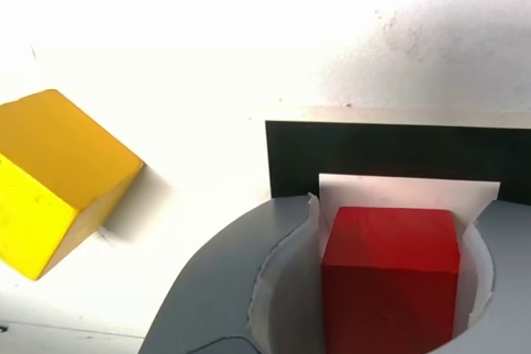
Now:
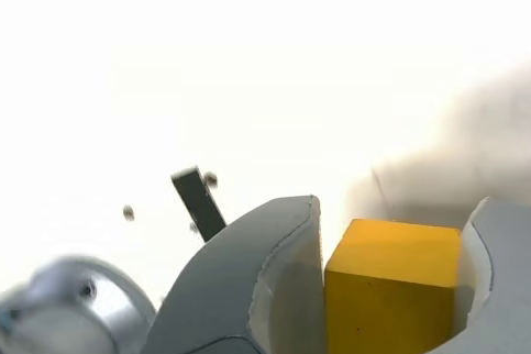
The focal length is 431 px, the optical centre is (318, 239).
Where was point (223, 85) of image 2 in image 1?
out of view
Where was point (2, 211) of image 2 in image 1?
out of view
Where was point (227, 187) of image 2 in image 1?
out of view
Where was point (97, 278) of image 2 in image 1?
out of view
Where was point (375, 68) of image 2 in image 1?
out of view
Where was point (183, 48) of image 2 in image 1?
out of view
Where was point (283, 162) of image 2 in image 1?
out of view
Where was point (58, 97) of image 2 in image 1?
out of view
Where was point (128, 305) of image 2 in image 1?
out of view
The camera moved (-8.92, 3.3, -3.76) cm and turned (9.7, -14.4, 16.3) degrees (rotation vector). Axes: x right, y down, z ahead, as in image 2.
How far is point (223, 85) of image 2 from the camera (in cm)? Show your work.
Match in image 1: out of view, so can't triangulate
Depth ~ 21.4 cm
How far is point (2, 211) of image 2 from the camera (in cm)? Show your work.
Match in image 1: out of view, so can't triangulate
Depth ~ 28.9 cm
